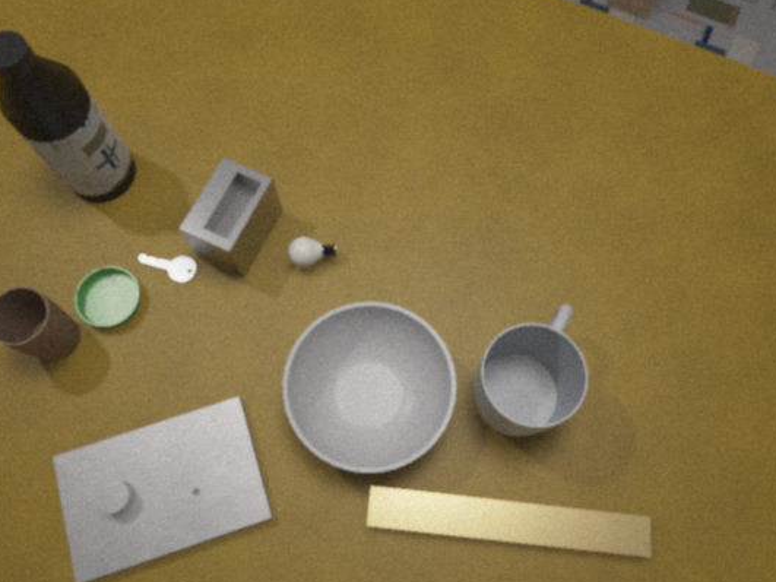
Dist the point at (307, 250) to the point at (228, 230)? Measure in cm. About 6.6 centimetres.
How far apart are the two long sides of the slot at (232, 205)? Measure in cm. About 2.3 centimetres.
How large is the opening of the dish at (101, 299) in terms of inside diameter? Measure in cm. About 5.0 centimetres.
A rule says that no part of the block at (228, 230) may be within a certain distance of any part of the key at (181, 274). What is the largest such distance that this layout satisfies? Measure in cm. About 0.5 centimetres.
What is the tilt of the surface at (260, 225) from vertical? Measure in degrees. About 0°.
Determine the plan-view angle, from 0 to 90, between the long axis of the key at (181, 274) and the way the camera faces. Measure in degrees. About 74°.
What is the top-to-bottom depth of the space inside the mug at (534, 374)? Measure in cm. About 7.2 centimetres.
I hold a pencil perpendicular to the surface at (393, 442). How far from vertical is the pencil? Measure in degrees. About 44°.
